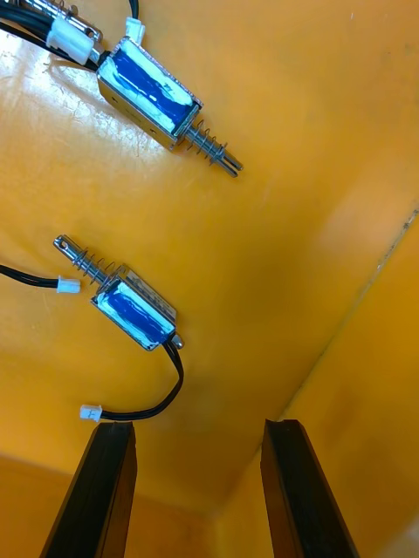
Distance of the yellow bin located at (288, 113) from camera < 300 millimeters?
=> yes
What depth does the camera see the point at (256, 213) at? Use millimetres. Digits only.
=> 132
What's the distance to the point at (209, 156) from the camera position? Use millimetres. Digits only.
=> 124
